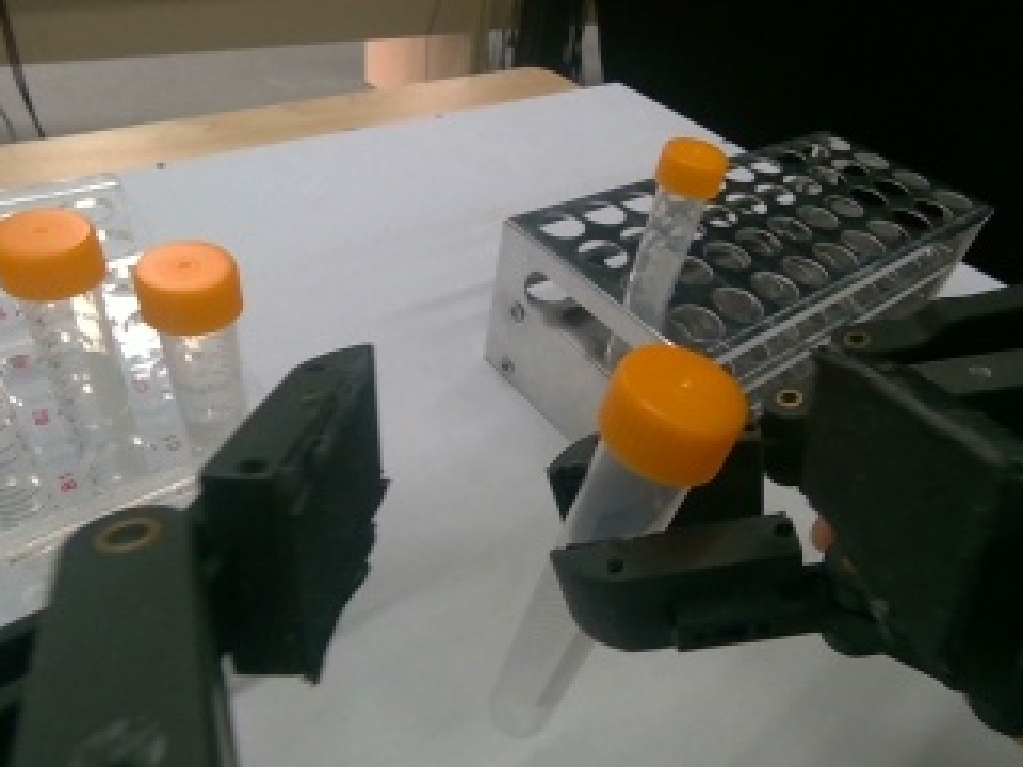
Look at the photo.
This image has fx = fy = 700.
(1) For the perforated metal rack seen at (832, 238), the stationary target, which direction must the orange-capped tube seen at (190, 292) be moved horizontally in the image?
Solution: right
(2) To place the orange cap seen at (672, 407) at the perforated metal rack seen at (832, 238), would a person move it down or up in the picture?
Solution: up
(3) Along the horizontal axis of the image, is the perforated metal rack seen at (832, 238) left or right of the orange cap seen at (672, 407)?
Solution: right
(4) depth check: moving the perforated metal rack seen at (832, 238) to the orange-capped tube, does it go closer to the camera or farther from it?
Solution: closer
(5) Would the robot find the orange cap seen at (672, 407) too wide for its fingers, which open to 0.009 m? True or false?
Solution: true
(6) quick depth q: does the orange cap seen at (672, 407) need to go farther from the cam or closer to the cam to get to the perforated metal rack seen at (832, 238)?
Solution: farther
